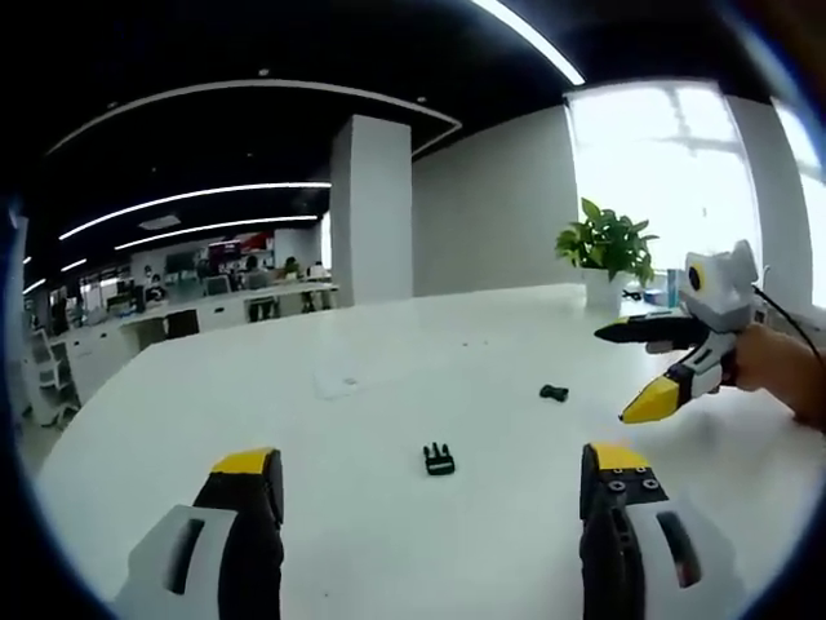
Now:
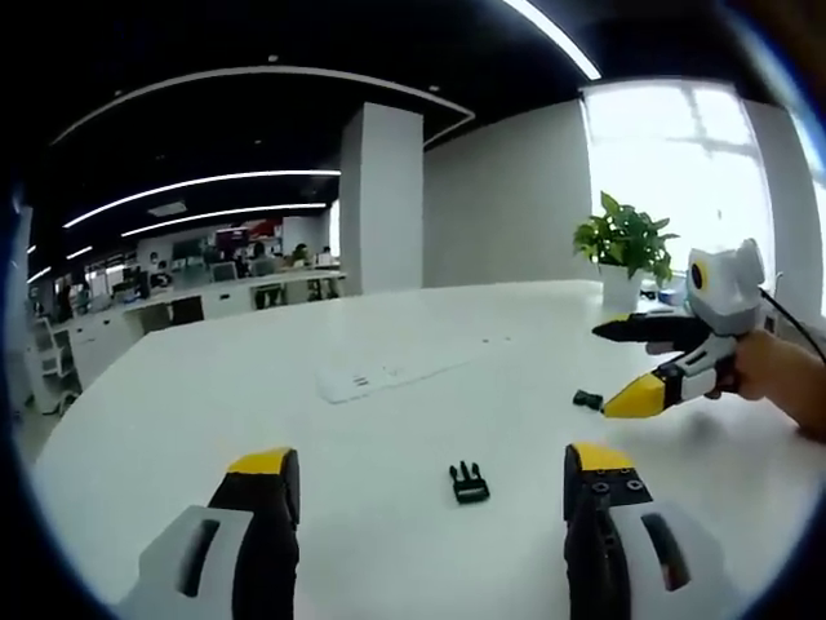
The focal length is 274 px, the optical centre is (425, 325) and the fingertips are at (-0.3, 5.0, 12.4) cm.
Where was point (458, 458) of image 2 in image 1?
[435, 447]
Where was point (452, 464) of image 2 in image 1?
[427, 452]
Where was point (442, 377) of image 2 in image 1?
[425, 376]
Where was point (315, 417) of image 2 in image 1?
[306, 420]
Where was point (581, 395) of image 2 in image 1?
[547, 389]
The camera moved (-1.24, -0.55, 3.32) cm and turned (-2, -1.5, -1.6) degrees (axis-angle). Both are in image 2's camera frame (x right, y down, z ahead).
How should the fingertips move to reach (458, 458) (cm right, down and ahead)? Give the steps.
In image 1: (435, 447)
Lens distortion: too large to triangulate
Estimated depth ~ 16.5 cm
Right of the camera ~ 2.2 cm
Down from the camera ~ 8.8 cm
Offset = (right, down, depth) - fingertips = (2.2, 8.8, 16.5) - (-0.3, 5.0, 12.4) = (2.5, 3.8, 4.1) cm
Is that point where the fingertips would close? no
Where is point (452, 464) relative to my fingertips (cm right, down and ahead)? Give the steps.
In image 1: (427, 452)
Lens distortion: too large to triangulate
Estimated depth ~ 16.0 cm
Right of the camera ~ 1.7 cm
Down from the camera ~ 9.0 cm
Offset = (right, down, depth) - fingertips = (1.7, 9.0, 16.0) - (-0.3, 5.0, 12.4) = (2.0, 4.0, 3.6) cm
Is that point where the fingertips would close? no
